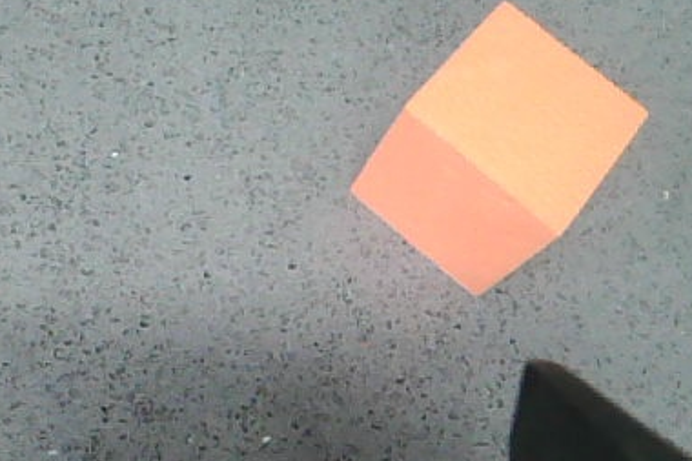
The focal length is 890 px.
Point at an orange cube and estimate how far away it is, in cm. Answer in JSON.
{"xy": [505, 144], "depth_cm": 27.5}
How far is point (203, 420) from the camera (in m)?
0.284
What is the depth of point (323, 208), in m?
0.323
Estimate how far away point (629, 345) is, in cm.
32.4
